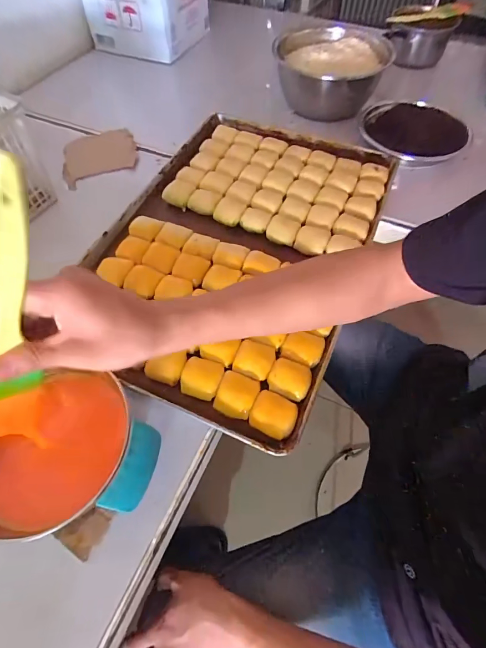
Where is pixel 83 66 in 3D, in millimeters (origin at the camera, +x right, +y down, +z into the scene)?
(-428, -692, 930)

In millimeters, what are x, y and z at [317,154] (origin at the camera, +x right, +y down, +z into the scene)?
(142, -325, 665)

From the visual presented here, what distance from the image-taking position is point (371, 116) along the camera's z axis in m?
0.747

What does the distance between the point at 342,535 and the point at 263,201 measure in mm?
514

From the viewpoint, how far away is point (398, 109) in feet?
2.418

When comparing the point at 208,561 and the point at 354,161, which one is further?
the point at 354,161

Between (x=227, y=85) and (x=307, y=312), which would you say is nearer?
(x=307, y=312)

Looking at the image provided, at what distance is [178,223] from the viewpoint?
0.578 metres

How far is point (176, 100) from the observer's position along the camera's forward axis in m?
1.076

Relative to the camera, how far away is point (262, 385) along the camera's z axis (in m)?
0.433

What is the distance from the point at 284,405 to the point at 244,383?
2.20 inches

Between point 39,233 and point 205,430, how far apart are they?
0.528 metres

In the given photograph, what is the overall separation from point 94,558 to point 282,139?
29.04 inches

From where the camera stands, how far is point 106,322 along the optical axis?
0.789 feet

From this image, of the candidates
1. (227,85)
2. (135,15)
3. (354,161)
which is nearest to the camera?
(354,161)

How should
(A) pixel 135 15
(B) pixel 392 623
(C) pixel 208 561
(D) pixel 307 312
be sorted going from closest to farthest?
(D) pixel 307 312 → (B) pixel 392 623 → (C) pixel 208 561 → (A) pixel 135 15

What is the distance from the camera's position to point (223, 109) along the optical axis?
1.194 m

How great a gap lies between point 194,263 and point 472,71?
105.9 centimetres

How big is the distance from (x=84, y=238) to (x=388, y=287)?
23.91 inches

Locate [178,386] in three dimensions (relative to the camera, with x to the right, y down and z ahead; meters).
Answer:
(-0.084, 0.081, 0.450)

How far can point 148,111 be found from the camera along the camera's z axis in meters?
1.102

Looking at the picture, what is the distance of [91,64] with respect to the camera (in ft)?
3.041
